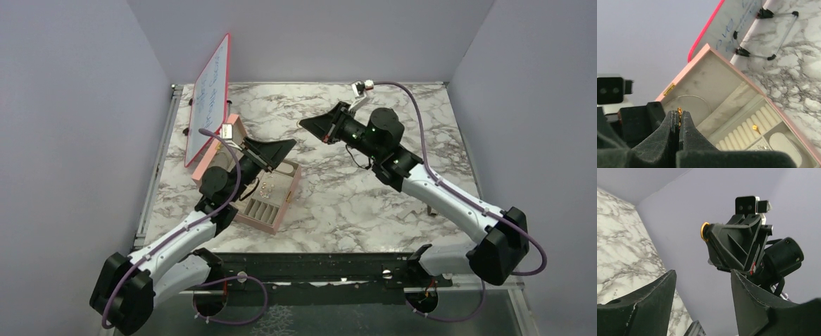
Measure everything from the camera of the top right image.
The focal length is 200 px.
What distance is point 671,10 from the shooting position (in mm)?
666

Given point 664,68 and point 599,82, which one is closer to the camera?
point 599,82

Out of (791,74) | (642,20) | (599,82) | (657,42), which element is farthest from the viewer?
(657,42)

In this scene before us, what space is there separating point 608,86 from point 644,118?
6.9 centimetres

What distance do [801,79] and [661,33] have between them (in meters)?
0.456

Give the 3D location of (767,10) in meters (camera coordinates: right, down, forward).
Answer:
(0.189, -0.241, 0.666)

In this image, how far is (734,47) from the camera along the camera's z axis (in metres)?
0.631

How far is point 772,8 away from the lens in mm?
694

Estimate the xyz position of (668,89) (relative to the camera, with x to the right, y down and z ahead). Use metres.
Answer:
(-0.080, 0.010, 0.378)

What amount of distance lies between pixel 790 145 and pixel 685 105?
0.215 m

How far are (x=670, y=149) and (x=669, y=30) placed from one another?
0.654 m

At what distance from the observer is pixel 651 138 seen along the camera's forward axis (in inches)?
3.43

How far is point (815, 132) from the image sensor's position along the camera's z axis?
1.336 feet

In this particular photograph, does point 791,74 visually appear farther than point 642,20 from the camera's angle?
No

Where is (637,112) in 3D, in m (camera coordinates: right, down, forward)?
(-0.101, 0.039, 0.263)

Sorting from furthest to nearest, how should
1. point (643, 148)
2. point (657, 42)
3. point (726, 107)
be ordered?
point (657, 42) > point (726, 107) > point (643, 148)

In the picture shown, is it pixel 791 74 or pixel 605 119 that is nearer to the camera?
pixel 605 119

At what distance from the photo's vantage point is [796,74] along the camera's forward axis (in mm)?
502

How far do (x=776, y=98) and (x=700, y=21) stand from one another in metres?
0.403

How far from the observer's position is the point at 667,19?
66.8cm

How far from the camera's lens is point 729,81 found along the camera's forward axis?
418 mm

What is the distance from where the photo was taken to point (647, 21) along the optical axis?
0.633 metres
